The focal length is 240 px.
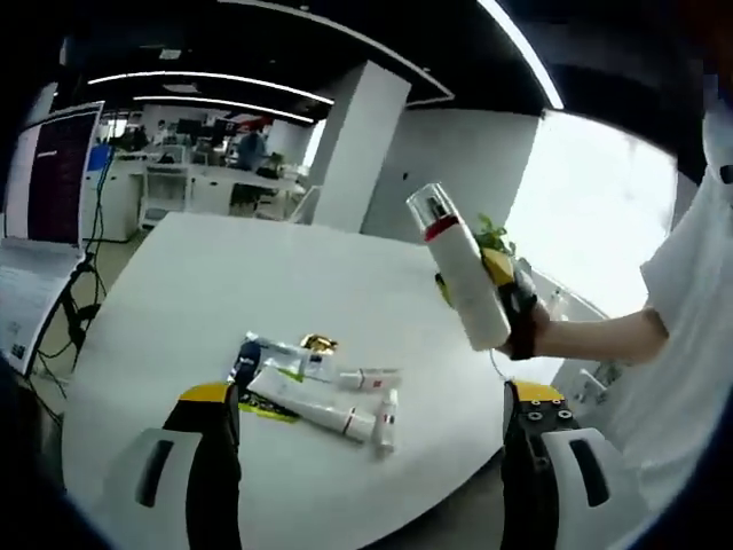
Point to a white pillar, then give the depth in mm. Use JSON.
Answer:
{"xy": [349, 149], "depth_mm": 2649}

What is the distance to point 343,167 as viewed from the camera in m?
2.733

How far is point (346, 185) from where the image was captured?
287.7cm

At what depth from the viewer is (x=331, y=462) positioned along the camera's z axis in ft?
0.804

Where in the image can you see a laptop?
(40, 218)

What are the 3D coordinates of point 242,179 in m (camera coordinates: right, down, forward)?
(-1.338, -0.992, 2.129)

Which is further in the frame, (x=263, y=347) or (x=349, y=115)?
(x=349, y=115)

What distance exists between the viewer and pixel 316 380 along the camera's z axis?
0.371m

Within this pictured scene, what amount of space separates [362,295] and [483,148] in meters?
2.771

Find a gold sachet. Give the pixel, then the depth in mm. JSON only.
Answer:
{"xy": [317, 343], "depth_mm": 456}

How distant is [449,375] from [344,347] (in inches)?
9.55

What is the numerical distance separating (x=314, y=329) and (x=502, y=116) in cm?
320.9

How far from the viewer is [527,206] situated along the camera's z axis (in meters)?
2.153

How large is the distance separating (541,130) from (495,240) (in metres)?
2.156

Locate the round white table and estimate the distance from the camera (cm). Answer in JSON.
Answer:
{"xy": [172, 299], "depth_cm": 38.6}

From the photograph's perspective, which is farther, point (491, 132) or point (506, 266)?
point (491, 132)

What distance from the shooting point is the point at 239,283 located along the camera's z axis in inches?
21.28

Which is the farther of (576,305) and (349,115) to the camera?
(349,115)

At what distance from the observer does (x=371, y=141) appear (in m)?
2.716

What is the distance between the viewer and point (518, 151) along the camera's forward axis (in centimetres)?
213.3

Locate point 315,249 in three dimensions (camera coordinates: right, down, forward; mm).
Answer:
(-219, -101, 936)
